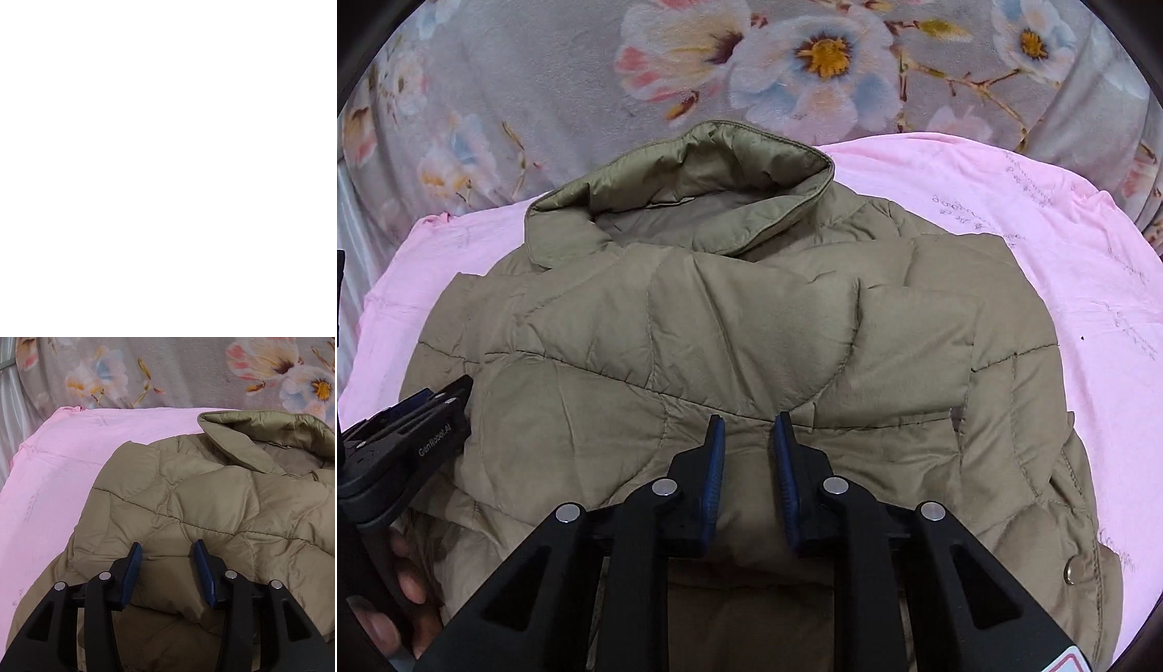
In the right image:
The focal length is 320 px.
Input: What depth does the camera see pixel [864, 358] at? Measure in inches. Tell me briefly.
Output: Pixel [864, 358] appears at a camera distance of 4.4 inches.
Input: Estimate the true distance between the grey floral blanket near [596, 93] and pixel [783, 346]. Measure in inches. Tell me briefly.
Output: The straight-line distance between the grey floral blanket near [596, 93] and pixel [783, 346] is 16.7 inches.
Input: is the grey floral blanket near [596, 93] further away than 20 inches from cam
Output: no
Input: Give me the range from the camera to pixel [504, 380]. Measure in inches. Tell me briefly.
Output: The camera is separated from pixel [504, 380] by 4.6 inches.
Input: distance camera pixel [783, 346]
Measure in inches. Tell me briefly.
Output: Pixel [783, 346] appears at a camera distance of 4.4 inches.
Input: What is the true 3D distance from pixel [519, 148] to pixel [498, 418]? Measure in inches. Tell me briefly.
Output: Pixel [498, 418] lies at a distance from pixel [519, 148] of about 18.7 inches.
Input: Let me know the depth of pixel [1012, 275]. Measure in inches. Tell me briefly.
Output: In this image, the depth of pixel [1012, 275] is roughly 5.3 inches.
